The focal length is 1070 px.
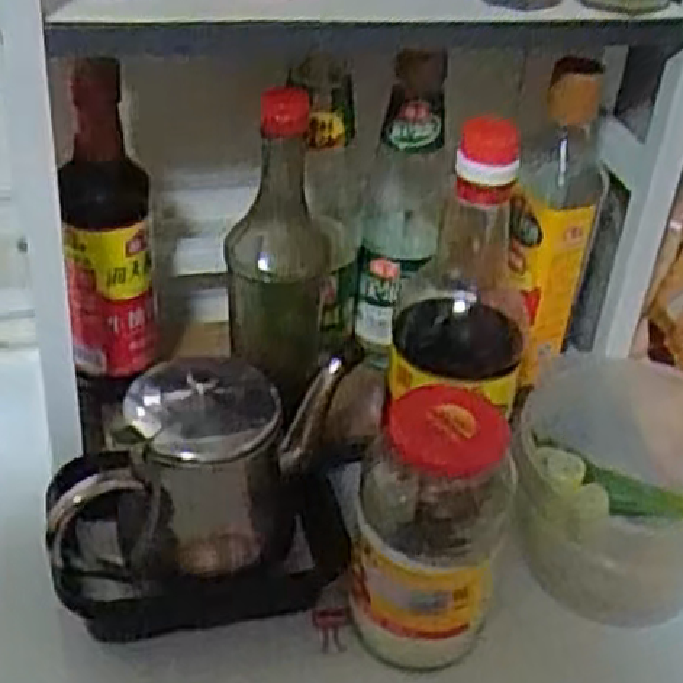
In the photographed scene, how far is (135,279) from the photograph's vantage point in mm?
686

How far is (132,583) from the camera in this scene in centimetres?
62.2

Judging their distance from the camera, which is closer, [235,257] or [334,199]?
[235,257]

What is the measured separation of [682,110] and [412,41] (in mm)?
170

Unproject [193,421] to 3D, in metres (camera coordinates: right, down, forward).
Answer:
(-0.083, 0.045, 0.605)

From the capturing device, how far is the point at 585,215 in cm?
68.6

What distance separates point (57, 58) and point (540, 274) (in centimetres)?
32.7

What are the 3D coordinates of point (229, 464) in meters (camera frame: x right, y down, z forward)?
(-0.061, 0.067, 0.586)

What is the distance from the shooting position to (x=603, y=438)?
0.721 metres

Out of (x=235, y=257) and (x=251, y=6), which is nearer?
(x=251, y=6)

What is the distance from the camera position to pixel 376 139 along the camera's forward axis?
70.5 centimetres

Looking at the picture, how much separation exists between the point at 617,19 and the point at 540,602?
0.375 metres

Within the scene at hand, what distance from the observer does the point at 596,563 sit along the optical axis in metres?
0.638

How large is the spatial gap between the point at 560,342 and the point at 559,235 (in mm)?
81

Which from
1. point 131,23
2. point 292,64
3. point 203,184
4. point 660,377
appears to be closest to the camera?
point 131,23

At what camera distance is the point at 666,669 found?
0.725 meters

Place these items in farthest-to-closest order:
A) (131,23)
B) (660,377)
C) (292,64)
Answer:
(660,377) → (292,64) → (131,23)

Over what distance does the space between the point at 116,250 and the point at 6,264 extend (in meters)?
0.145

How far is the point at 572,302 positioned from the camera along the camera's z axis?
0.716 m

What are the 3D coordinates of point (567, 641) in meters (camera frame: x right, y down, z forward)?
(0.153, 0.202, 0.723)

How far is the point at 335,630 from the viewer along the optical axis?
65.2 centimetres

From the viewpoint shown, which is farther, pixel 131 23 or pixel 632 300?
pixel 632 300

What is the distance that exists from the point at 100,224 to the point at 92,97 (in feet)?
0.260
